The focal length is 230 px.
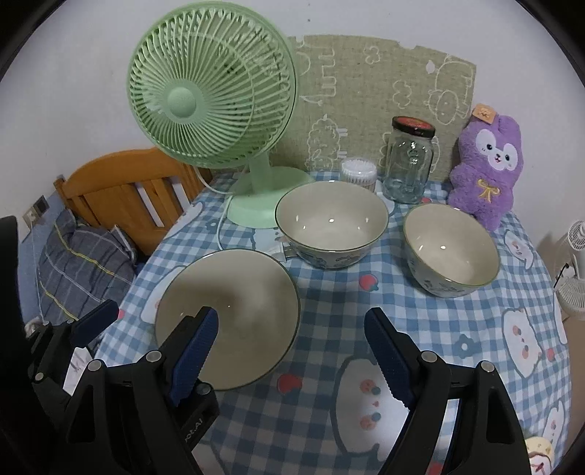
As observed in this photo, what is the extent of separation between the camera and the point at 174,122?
0.19 m

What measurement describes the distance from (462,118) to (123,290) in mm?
1034

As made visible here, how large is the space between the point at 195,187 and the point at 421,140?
0.48m

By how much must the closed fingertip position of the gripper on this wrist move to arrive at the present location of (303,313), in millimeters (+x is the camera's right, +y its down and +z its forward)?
(13, 31, 110)

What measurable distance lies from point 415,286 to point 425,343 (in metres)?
0.07

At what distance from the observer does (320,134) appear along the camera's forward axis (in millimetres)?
389

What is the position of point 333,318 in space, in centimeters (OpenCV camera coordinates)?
(4.5, 7.2, 23.0)

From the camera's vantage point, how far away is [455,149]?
32.6 cm

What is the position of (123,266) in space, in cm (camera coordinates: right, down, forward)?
(-60.6, 5.4, 64.9)

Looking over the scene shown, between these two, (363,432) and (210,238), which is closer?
(363,432)

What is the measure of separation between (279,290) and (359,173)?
0.686 ft

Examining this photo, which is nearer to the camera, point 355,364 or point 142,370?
point 142,370

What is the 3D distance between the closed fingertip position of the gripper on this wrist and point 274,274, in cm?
6.6

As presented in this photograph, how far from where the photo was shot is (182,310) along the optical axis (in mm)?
186

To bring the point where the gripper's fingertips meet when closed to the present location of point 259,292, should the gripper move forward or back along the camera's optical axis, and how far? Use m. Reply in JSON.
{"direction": "forward", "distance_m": 0.075}

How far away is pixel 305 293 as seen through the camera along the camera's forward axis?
0.26 meters

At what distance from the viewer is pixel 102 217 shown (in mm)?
690

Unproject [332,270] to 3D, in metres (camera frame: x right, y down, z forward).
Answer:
(0.052, 0.024, 0.274)

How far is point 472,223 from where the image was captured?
0.699ft

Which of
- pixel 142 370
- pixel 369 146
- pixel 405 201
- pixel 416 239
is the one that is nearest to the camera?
pixel 142 370

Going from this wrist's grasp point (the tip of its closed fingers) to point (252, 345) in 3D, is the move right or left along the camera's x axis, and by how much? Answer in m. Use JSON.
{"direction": "left", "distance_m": 0.036}

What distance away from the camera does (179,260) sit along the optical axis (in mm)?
311

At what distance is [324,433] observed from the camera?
0.489 ft

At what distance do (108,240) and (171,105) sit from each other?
76.4 cm

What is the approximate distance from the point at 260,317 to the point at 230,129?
18.8 centimetres

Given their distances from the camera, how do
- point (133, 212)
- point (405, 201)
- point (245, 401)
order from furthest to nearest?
point (133, 212) → point (405, 201) → point (245, 401)

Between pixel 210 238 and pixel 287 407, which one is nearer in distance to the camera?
pixel 287 407
